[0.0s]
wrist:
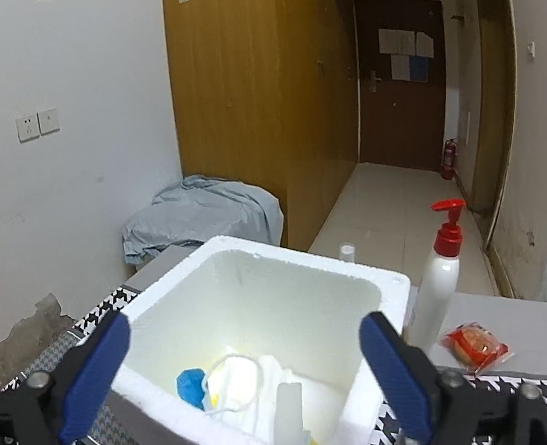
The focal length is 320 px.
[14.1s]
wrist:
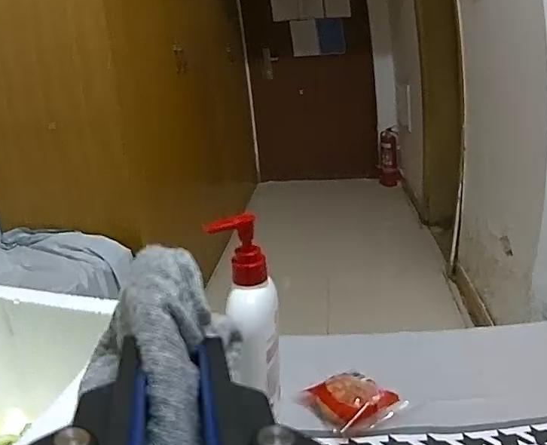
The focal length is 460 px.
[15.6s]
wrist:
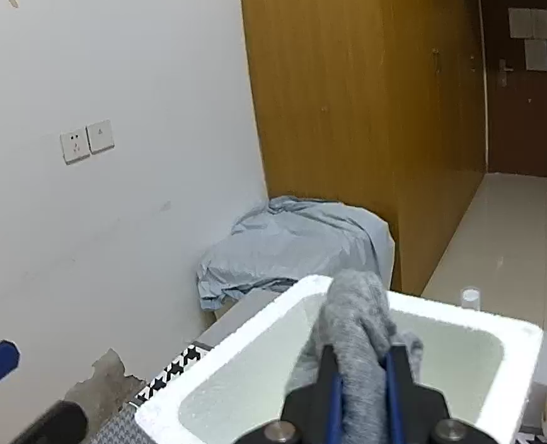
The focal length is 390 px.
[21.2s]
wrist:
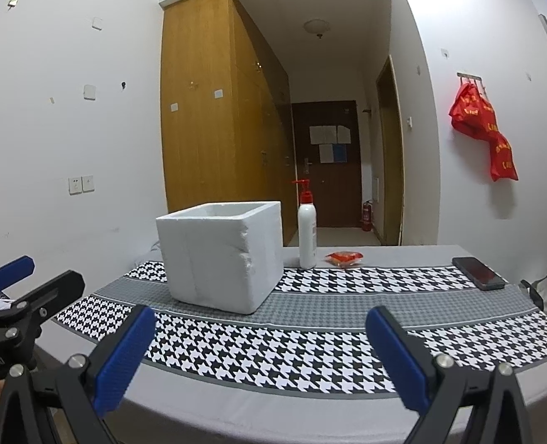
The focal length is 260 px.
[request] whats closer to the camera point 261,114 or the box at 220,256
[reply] box at 220,256
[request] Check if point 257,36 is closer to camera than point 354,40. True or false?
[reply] True.
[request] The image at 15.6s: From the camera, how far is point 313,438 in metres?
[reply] 0.072
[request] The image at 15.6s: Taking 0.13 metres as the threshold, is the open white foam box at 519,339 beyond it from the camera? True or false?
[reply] True.
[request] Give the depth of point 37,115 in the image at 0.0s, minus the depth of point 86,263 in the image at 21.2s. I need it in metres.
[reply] -0.254
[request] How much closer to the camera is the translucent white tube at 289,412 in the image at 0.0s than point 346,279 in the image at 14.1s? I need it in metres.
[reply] 2.014
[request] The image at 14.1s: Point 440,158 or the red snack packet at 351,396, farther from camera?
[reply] point 440,158
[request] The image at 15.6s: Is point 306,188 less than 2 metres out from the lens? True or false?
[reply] True.
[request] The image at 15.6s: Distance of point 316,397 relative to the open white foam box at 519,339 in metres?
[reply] 0.155
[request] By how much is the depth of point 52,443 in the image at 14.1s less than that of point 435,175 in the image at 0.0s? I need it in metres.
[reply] 3.243
